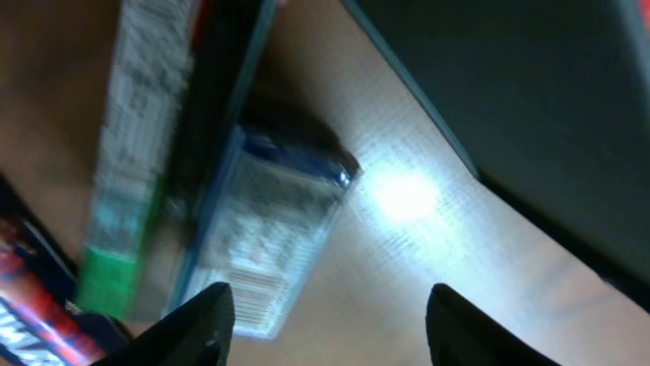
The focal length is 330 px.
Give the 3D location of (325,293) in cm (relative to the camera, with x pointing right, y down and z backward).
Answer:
(-0.1, 5.0, -14.9)

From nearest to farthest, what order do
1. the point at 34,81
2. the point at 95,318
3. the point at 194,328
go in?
the point at 194,328, the point at 34,81, the point at 95,318

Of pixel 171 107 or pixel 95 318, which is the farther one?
pixel 95 318

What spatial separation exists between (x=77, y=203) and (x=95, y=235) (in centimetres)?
2.3

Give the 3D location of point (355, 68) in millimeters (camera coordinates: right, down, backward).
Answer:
(9, -37, -107)

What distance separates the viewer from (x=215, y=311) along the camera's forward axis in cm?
8.5

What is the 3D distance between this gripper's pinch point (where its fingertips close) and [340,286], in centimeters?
5.5

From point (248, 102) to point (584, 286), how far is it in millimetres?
202

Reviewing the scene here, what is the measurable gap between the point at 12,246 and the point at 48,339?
3.5 centimetres

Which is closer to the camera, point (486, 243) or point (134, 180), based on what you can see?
point (134, 180)

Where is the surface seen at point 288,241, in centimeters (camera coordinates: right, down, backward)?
(-1.2, 1.9, -10.5)

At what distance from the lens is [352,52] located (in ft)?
0.343

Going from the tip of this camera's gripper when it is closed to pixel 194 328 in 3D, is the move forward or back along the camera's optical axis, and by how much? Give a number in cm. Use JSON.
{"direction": "back", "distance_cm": 2.3}

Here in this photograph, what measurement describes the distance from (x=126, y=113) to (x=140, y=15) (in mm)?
24

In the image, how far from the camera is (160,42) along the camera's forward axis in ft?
0.256

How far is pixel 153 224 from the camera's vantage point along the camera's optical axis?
0.100 m

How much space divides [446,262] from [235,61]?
0.406 ft

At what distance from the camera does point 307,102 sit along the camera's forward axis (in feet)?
0.358

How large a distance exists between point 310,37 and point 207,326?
8.5 cm

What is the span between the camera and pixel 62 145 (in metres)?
0.101

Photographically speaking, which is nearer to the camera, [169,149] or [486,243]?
[169,149]

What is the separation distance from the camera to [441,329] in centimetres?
8.4

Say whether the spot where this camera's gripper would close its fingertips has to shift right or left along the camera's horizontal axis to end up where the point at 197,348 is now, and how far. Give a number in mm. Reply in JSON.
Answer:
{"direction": "left", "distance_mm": 29}

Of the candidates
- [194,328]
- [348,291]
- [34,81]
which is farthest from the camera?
[348,291]

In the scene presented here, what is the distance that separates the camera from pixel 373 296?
0.509 feet

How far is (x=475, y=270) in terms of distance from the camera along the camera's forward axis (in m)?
0.159

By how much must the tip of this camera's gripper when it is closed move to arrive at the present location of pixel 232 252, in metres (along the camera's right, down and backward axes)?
(-0.029, -0.012, -0.009)
